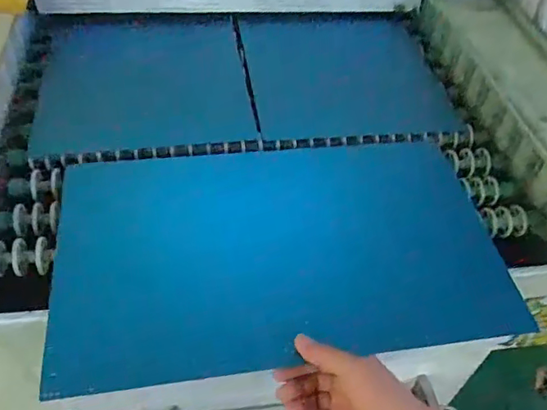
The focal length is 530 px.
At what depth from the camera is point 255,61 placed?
88.8 cm

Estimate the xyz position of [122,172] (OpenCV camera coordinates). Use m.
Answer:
(-0.201, -0.044, 0.704)

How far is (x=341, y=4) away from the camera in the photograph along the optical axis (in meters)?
0.995

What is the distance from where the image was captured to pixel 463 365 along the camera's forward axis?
0.920 metres

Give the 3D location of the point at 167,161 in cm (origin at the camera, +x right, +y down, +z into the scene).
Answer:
(-14.6, -6.0, 72.7)

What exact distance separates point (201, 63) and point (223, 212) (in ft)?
0.986

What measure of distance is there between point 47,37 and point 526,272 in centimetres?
85.6

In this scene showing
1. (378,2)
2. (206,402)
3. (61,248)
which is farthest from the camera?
(378,2)

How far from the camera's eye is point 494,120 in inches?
31.81

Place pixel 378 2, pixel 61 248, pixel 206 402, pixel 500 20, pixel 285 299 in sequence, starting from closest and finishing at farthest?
1. pixel 61 248
2. pixel 285 299
3. pixel 206 402
4. pixel 500 20
5. pixel 378 2

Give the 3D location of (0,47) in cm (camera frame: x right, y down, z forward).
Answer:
(-39.1, -22.6, 75.8)

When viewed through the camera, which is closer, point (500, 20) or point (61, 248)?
point (61, 248)

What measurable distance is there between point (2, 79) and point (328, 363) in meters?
0.634

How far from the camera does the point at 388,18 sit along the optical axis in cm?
105.9

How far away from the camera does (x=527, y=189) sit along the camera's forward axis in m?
0.720

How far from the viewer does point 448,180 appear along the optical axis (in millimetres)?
726

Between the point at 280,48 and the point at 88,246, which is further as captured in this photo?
the point at 280,48

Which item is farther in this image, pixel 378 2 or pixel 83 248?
pixel 378 2

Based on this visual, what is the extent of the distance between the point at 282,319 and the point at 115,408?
0.304 metres

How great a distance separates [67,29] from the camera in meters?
0.925

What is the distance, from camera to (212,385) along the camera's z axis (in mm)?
792

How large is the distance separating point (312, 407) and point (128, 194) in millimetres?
355

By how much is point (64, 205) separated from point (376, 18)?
72.1 centimetres
